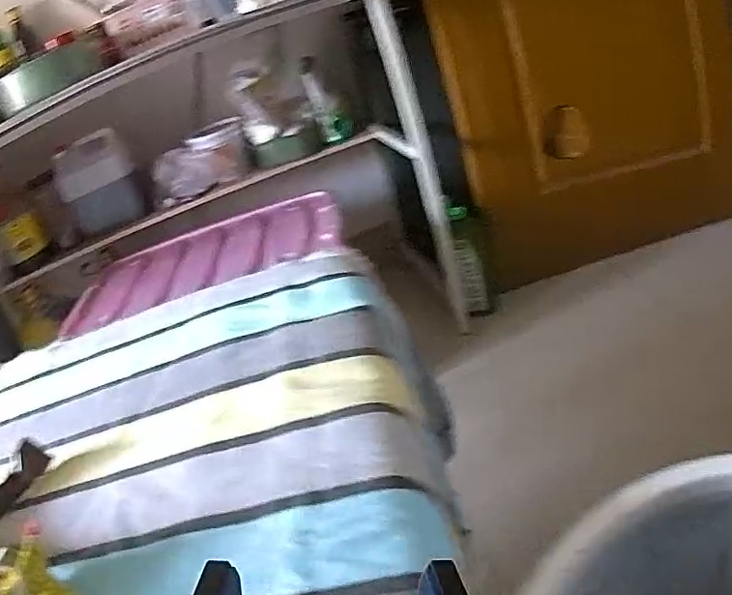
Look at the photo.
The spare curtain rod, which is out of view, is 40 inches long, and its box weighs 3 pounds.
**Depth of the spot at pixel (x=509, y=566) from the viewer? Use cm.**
72.3 centimeters

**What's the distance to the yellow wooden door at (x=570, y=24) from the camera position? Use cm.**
109.2 centimeters

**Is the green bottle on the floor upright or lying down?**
Upright

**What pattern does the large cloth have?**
It has wide stripes in colours such as pale blue, grey and yellow, separated by thin dark lines.

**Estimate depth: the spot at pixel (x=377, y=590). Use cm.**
19.2 centimeters

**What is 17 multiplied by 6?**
102

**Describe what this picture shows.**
It shows a cluttered indoor space with a cloth-covered surface, shelves holding containers and bottles, a wooden panel and a pale floor.

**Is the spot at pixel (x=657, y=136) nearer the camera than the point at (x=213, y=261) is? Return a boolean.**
False

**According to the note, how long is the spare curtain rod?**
40 inches

